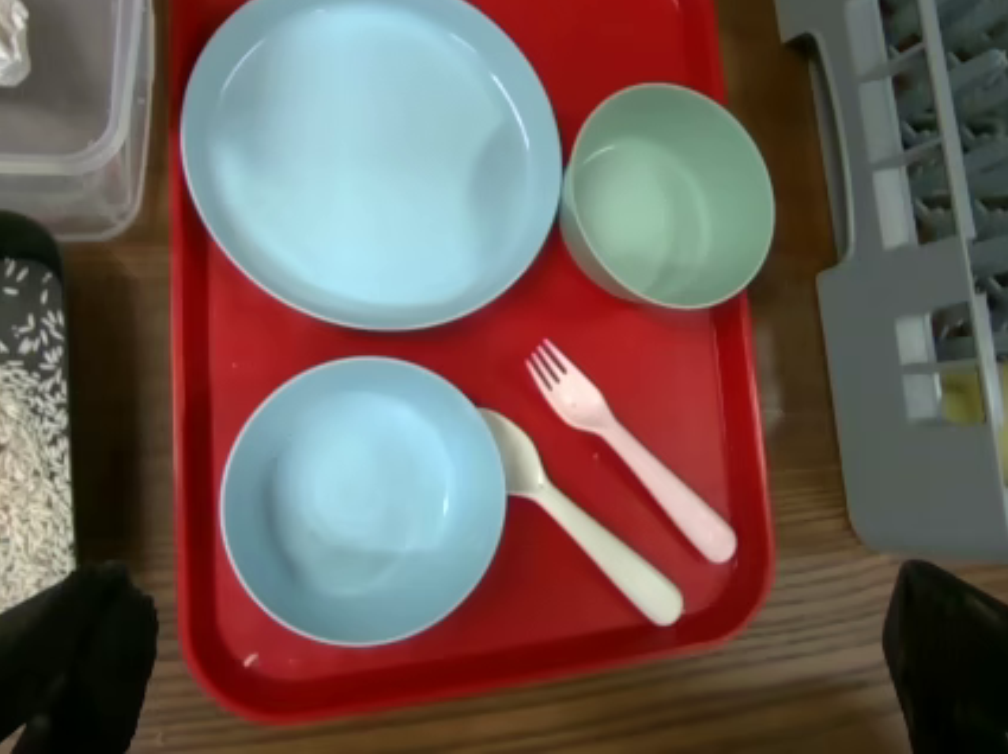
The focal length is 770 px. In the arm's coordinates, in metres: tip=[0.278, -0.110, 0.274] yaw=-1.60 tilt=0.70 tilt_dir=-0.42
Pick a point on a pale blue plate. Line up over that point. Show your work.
Pale blue plate: pixel (373, 148)
Going straight down, the gripper lands at: (330, 503)
Offset right in the picture: about 0.012 m
Offset up in the picture: about 0.178 m
Picture right, in the arm's axes = (cos(yaw), sin(yaw)) = (cos(-1.60), sin(-1.60)) = (-0.029, -1.000)
Picture up, in the arm's axes = (-sin(yaw), cos(yaw)) = (1.000, -0.029)
Move = offset right * picture right + offset up * picture up = 0.012 * (-0.029, -1.000) + 0.178 * (1.000, -0.029) = (0.178, -0.017) m
New position = tip + move = (0.278, -0.110) + (0.178, -0.017) = (0.456, -0.127) m
Distance to move = sqrt(0.178^2 + (-0.017)^2) = 0.179 m
Lined up before the move (within 0.02 m)? 0.179 >= 0.02, so no
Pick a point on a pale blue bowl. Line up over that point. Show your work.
Pale blue bowl: pixel (364, 470)
Going straight down, the gripper lands at: (330, 503)
Offset right in the picture: about 0.015 m
Offset up in the picture: about 0.016 m
Picture right, in the arm's axes = (cos(yaw), sin(yaw)) = (cos(-1.60), sin(-1.60)) = (-0.029, -1.000)
Picture up, in the arm's axes = (-sin(yaw), cos(yaw)) = (1.000, -0.029)
Move = offset right * picture right + offset up * picture up = 0.015 * (-0.029, -1.000) + 0.016 * (1.000, -0.029) = (0.016, -0.015) m
New position = tip + move = (0.278, -0.110) + (0.016, -0.015) = (0.294, -0.125) m
Distance to move = sqrt(0.016^2 + (-0.015)^2) = 0.022 m
Lined up before the move (within 0.02 m)? 0.022 >= 0.02, so no
